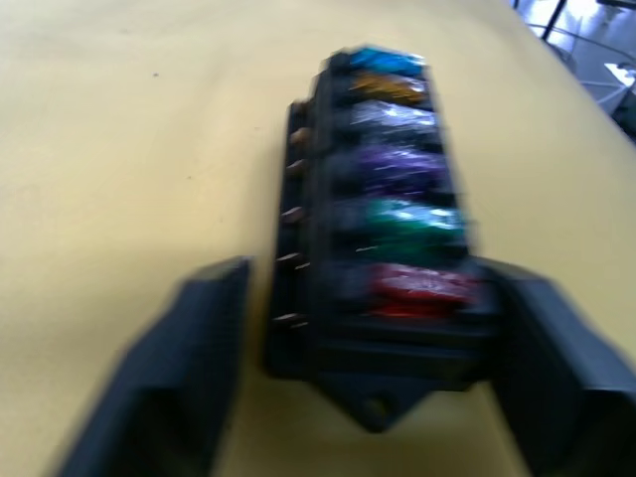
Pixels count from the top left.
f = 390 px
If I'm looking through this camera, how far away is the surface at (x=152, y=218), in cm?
11.8 centimeters
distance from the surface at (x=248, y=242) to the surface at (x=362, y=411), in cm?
5.8 centimeters
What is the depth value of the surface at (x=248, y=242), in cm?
11.4 centimeters
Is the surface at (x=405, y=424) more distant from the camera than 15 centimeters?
No
